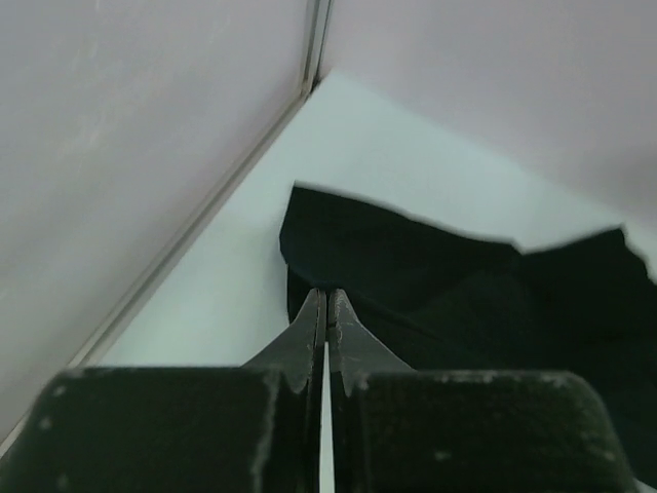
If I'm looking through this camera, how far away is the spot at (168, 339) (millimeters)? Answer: 477 millimeters
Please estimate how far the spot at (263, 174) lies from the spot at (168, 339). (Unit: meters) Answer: 0.269 meters
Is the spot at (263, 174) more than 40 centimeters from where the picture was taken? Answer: yep
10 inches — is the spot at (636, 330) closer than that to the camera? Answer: nope
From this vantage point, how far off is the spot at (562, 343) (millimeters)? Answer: 546 millimeters
